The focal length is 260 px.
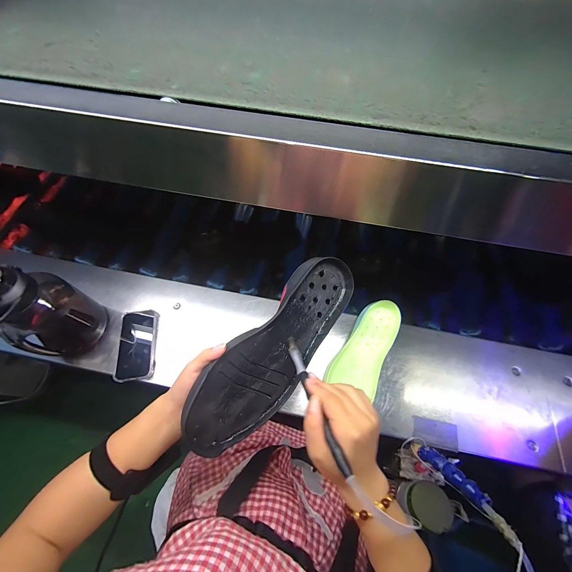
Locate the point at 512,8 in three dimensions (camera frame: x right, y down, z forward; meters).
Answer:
(0.369, -0.452, 0.431)

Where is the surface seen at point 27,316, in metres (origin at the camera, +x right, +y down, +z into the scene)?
(-0.507, 0.060, 0.518)

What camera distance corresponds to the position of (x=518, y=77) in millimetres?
345

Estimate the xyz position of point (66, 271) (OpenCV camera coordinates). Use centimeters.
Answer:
(-56.4, -3.8, 67.8)

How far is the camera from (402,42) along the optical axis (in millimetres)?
374

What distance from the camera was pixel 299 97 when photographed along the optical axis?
0.308 m

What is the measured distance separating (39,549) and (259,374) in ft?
0.876

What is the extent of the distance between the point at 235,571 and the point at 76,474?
0.211m

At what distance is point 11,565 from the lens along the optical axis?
0.782 ft

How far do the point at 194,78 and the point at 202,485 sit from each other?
22.67 inches

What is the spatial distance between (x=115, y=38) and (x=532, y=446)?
1015 millimetres

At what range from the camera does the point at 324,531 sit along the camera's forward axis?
376 mm

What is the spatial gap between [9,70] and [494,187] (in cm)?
124.6

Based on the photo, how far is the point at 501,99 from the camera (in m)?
0.320

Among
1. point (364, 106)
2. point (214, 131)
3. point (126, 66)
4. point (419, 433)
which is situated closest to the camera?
point (214, 131)

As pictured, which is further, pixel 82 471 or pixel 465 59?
pixel 465 59

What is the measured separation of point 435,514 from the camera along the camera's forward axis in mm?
482

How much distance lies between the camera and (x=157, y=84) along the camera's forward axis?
0.320 m

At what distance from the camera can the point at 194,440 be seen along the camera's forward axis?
0.309 m

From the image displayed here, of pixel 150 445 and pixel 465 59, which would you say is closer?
pixel 150 445

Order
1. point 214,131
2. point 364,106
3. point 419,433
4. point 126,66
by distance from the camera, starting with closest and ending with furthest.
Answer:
point 214,131
point 364,106
point 126,66
point 419,433

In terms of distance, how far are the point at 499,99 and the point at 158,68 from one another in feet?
1.398

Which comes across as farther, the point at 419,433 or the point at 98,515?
the point at 419,433
